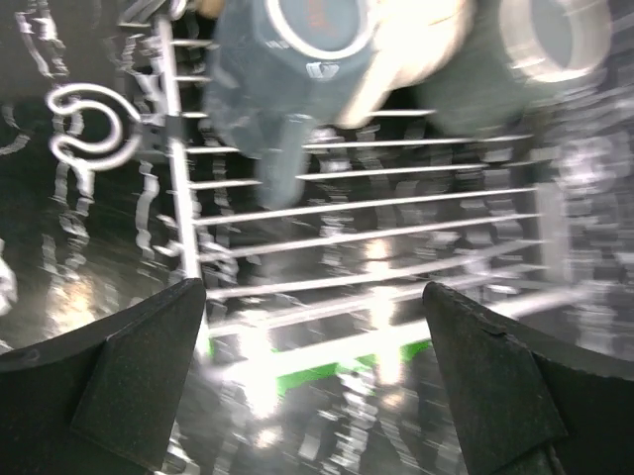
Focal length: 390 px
- camera-nearest of the spot at column 303, row 129 and the spot at column 149, row 365: the spot at column 149, row 365
- lens-to-spot at column 203, row 135 distance: 29.3 cm
- the spot at column 195, row 76 z-depth: 28.9 cm
- distance camera to the spot at column 446, row 66: 27.8 cm
- the spot at column 446, row 66 / the spot at column 203, row 135 distance: 18.7 cm
- the spot at column 566, row 124 distance from viewpoint: 42.2 cm
- the spot at column 612, row 28 distance from lens: 44.7 cm
